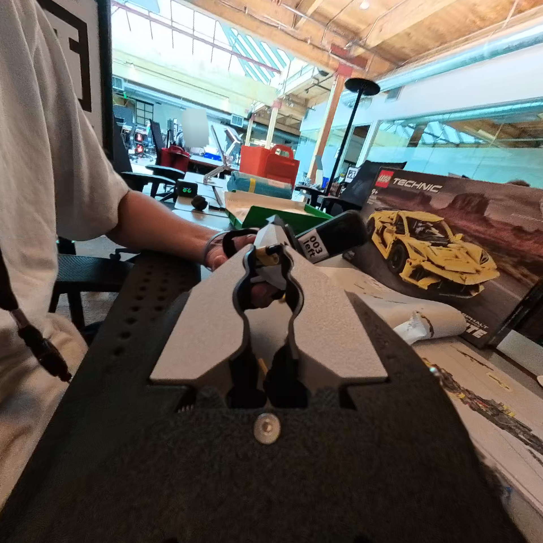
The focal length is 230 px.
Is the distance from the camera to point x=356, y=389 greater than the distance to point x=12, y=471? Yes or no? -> No.
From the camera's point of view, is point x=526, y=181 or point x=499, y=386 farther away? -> point x=526, y=181
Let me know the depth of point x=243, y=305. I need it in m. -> 0.105
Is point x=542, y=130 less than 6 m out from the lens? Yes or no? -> Yes.
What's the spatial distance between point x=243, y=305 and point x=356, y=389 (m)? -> 0.059
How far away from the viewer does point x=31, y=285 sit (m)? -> 0.199
